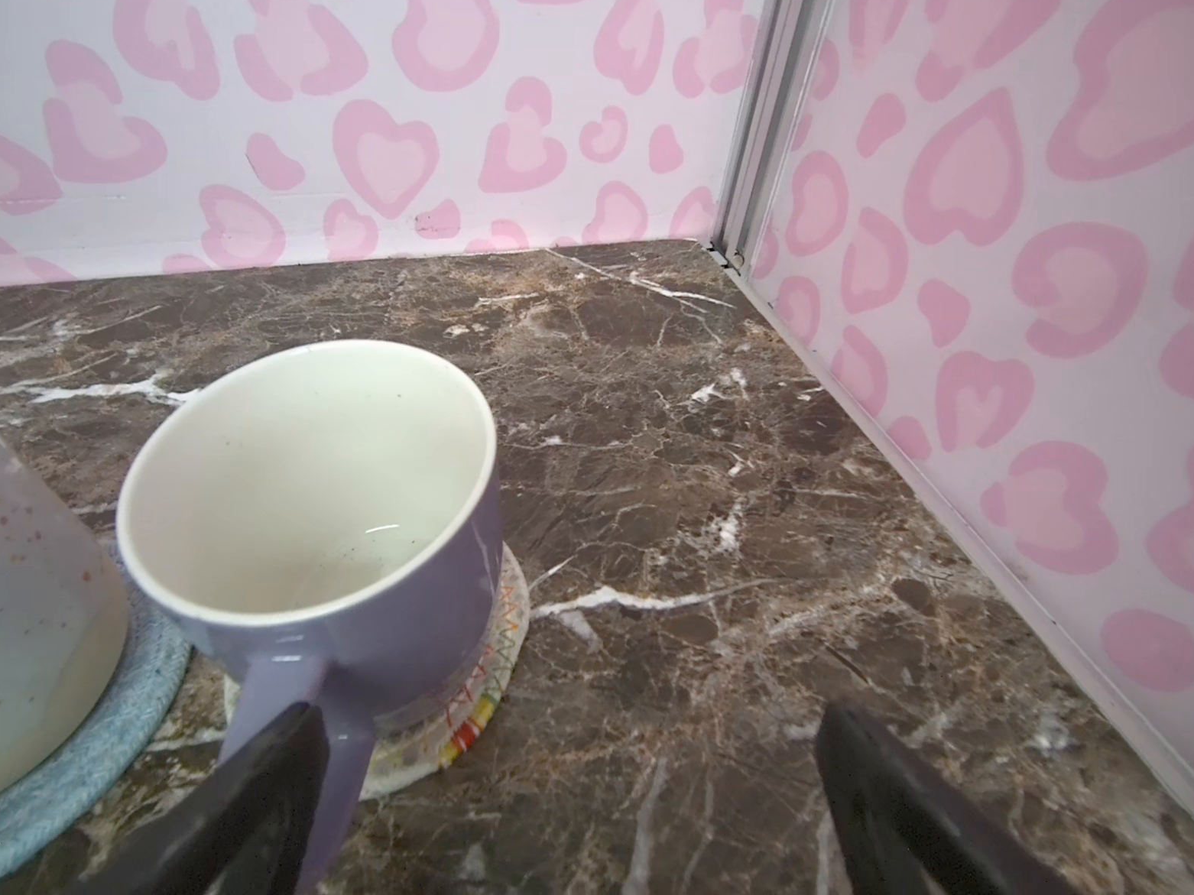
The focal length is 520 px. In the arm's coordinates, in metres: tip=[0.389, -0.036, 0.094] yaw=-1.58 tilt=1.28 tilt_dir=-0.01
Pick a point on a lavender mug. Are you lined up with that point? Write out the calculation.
Lavender mug: pixel (309, 514)
Spot straight below the gripper: (555, 842)
Offset right in the image ≈ -0.089 m
Offset up in the image ≈ 0.082 m
Image right, in the arm's axes = (cos(yaw), sin(yaw)) = (cos(-1.58), sin(-1.58)) = (-0.009, -1.000)
Image up, in the arm's axes = (-sin(yaw), cos(yaw)) = (1.000, -0.009)
Move = offset right · image right + offset up · image up = -0.089 · (-0.009, -1.000) + 0.082 · (1.000, -0.009) = (0.083, 0.088) m
Target = tip + move = (0.389, -0.036) + (0.083, 0.088) = (0.472, 0.052) m
Distance to move = √(0.083² + 0.088²) = 0.121 m
Lined up (within 0.02 m)? 0.121 ≥ 0.02, so no
